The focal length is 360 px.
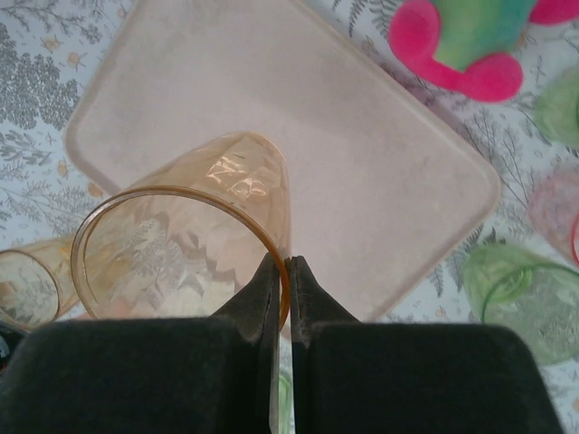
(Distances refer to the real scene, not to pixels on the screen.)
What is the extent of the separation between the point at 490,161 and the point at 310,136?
168 mm

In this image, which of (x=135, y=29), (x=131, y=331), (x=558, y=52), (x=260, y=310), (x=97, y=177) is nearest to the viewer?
(x=131, y=331)

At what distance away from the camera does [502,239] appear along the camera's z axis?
0.342 metres

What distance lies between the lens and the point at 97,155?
383 millimetres

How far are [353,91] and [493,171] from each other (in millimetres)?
146

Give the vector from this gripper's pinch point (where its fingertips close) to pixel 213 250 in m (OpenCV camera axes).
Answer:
(-0.037, -0.002, 0.027)

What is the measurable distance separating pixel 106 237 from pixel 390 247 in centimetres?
28.0

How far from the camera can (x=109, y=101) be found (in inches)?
14.41

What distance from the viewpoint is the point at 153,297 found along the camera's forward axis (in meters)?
0.153

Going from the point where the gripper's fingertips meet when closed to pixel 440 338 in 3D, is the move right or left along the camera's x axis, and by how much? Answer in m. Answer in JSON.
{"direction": "right", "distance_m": 0.016}

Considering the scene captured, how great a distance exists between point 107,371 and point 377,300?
36.5cm

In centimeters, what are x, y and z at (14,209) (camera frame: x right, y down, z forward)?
(-32.9, -0.7, 41.9)

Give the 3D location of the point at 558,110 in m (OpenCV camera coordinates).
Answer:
(0.227, -0.089, 0.300)

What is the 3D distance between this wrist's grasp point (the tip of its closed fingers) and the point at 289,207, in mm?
214

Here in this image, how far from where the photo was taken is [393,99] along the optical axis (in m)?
0.324

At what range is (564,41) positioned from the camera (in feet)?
0.971

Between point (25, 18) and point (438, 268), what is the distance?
19.42 inches

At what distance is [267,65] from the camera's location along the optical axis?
0.334 meters

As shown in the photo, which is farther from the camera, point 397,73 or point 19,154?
point 19,154

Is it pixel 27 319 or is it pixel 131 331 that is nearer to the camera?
pixel 131 331

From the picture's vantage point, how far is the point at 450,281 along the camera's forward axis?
1.180ft

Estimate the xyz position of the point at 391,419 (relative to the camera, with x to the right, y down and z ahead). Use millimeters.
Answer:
(8, 17, 30)

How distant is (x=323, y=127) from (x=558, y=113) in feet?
0.659

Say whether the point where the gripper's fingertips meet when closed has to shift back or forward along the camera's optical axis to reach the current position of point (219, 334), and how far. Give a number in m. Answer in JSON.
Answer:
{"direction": "back", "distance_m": 0.114}

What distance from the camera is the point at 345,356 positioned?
0.033m

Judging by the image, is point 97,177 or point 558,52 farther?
point 97,177

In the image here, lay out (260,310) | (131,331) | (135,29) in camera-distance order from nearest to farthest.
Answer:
(131,331) < (260,310) < (135,29)
